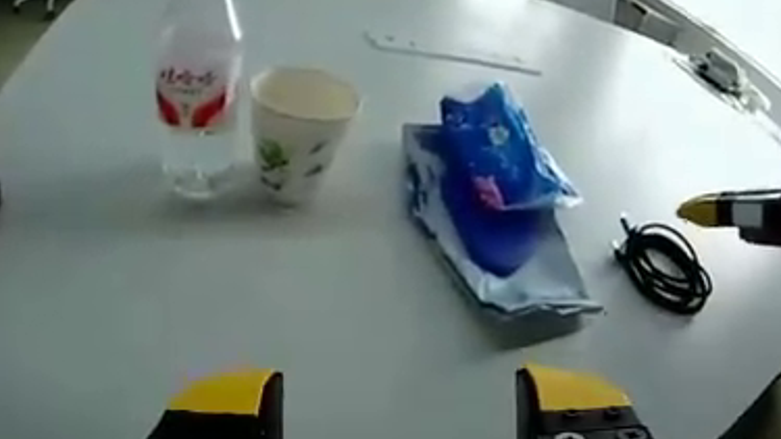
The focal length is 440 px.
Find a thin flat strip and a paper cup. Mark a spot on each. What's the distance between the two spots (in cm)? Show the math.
Thin flat strip: pixel (450, 48), depth ≈ 63.8 cm
Paper cup: pixel (300, 130), depth ≈ 26.3 cm
Offset in the image plane ≈ 21.7 cm
Depth offset = 63.8 - 26.3 = 37.5 cm
Straight-line distance = √(offset in the image plane² + depth offset²) = √(21.7² + 37.5²) = 43.3 cm
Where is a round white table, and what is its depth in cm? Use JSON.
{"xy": [76, 311], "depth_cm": 19.3}
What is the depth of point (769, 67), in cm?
181.9
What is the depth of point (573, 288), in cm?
32.2
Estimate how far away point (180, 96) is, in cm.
22.9
